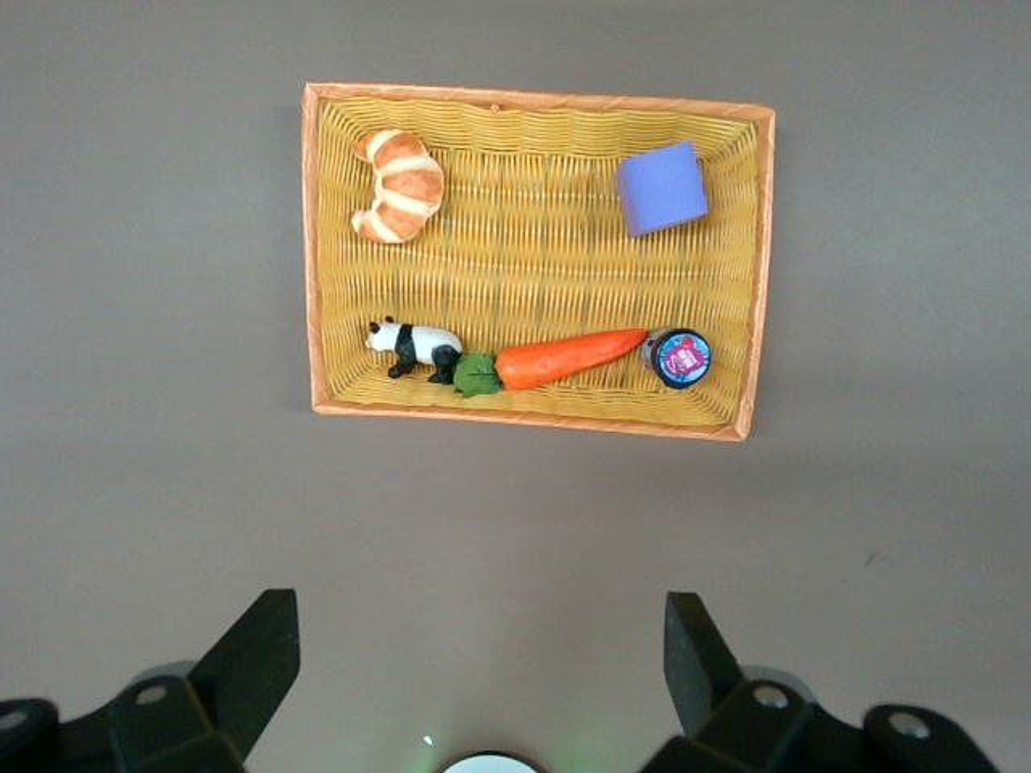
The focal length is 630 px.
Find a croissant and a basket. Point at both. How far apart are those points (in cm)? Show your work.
Croissant: pixel (409, 177), depth ≈ 54.2 cm
Basket: pixel (527, 256), depth ≈ 59.7 cm
Gap across the image ≈ 11.8 cm
Depth gap = 59.7 - 54.2 = 5.5 cm
Straight-line distance = sqrt(gap across the image^2 + depth gap^2) = sqrt(11.8^2 + 5.5^2) = 13.0 cm
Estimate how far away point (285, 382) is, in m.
0.623
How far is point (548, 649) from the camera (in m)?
0.656
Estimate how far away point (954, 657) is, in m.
0.644
